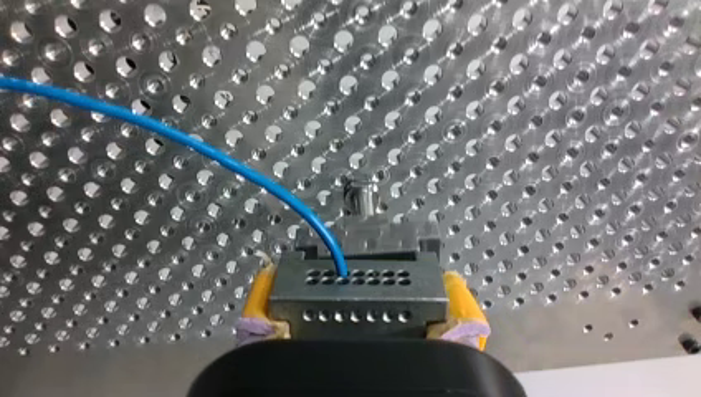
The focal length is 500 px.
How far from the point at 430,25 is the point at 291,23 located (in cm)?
6.2

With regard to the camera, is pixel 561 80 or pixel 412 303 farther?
pixel 561 80

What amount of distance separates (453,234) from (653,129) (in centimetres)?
11.3

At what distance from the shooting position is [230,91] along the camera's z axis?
23.6cm

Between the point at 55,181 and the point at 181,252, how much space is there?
0.240 ft

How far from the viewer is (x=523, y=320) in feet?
1.058

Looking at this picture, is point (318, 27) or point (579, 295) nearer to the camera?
point (318, 27)

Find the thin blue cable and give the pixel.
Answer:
(190, 144)

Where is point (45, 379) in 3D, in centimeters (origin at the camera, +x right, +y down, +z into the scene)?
(-21.0, 11.4, 34.1)

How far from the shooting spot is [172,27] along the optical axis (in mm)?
221

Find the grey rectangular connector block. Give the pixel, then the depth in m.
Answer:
(357, 286), 0.130 m

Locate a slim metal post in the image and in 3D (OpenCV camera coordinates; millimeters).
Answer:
(357, 196), at (3, -9, 259)

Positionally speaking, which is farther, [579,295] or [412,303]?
[579,295]

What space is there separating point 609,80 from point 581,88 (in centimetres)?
1.3

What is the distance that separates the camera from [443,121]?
24.8 centimetres

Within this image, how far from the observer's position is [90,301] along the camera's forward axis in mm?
304

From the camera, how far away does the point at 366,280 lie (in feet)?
0.428

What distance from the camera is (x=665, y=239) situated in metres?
0.290

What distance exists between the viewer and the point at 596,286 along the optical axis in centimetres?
30.9

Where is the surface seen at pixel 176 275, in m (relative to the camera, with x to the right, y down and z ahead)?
(-0.104, 0.037, 0.295)
